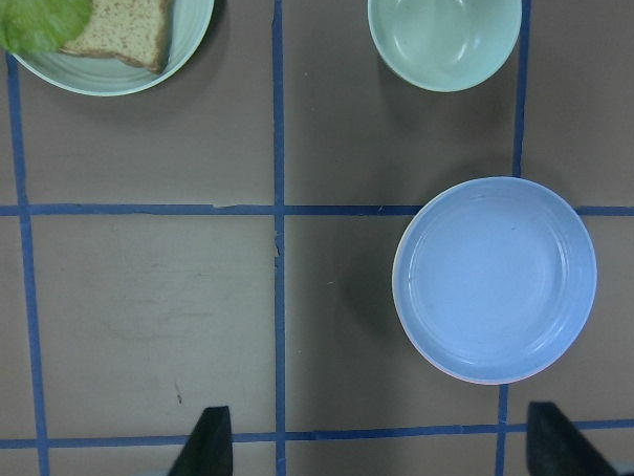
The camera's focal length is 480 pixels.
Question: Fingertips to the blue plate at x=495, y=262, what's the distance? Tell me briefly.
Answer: The separation between the fingertips and the blue plate at x=495, y=262 measures 0.377 meters.

